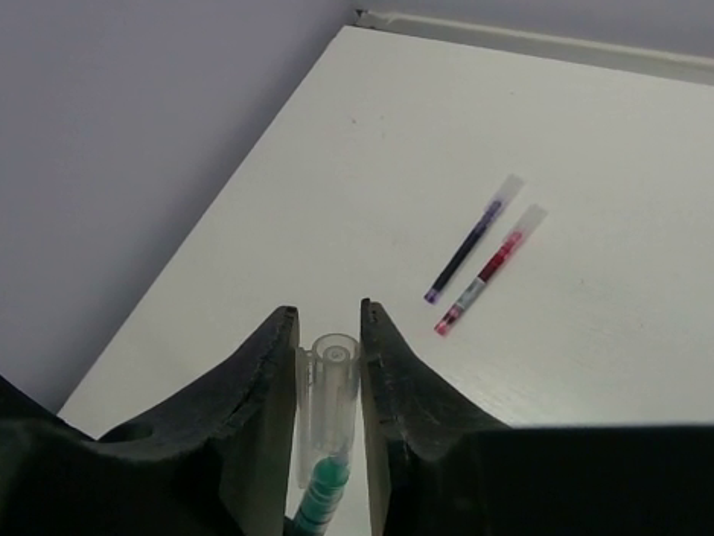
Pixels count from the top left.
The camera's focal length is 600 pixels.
- How far does the pen at 533,215 sit to either side of the jaws? Tell me briefly.
- 16.4 centimeters right, more or less.
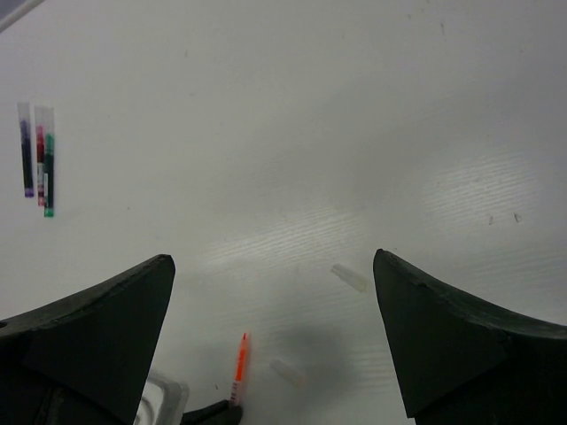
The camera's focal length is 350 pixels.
- How far does the orange pen sit to either side of the jaws? Tell me briefly.
- 4.2 centimeters left, more or less.
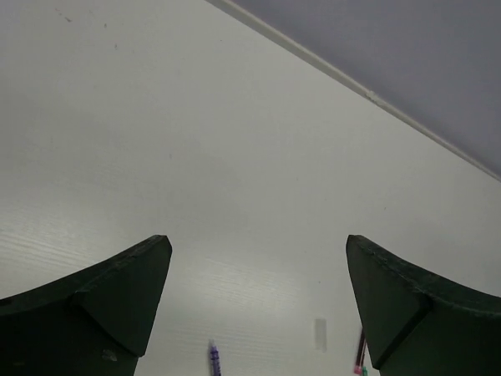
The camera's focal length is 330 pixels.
- How far does the dark blue pen sit to either side of the jaws? Tell me briefly.
- 5.7 centimeters left, more or less.
